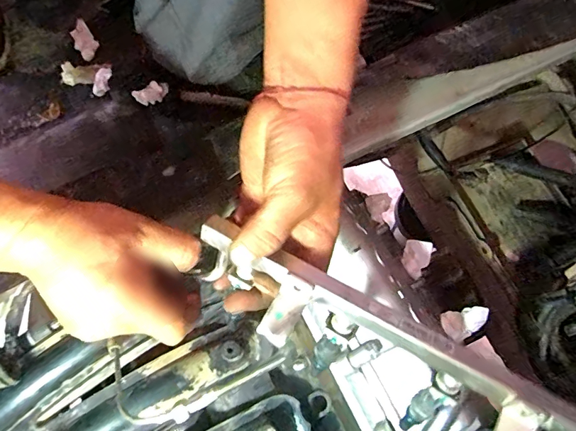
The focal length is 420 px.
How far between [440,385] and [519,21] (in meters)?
0.37

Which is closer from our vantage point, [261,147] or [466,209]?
[261,147]

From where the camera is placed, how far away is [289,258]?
0.908 ft

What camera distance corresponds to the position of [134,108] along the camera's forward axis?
49.6cm

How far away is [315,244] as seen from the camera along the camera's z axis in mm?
288

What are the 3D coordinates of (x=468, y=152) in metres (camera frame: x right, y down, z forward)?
(0.262, -0.092, 0.608)

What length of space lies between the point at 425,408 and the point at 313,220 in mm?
149

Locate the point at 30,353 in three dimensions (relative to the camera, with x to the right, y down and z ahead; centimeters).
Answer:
(-21.6, 11.6, 35.3)

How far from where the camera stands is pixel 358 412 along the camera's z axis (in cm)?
39.7

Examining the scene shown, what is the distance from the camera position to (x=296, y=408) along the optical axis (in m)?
0.38

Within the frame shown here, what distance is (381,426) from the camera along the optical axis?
0.37 meters

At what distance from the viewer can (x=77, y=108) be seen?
52.1 cm

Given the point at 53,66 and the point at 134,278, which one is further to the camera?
the point at 53,66

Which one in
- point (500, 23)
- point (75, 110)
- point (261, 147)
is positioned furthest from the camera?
point (75, 110)

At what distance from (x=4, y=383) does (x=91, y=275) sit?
5.87 inches

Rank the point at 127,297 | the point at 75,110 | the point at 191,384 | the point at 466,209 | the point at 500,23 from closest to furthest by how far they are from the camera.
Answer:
the point at 127,297 → the point at 191,384 → the point at 500,23 → the point at 75,110 → the point at 466,209

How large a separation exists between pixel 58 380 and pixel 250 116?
27.0cm

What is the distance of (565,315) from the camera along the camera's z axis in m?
0.53

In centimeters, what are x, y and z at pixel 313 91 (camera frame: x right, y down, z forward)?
(1.6, -7.8, 26.3)

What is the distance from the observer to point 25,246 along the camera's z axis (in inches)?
9.98

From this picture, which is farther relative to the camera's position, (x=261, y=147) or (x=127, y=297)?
(x=261, y=147)

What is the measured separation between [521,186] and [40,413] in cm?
59.6

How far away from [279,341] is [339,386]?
17.5 centimetres
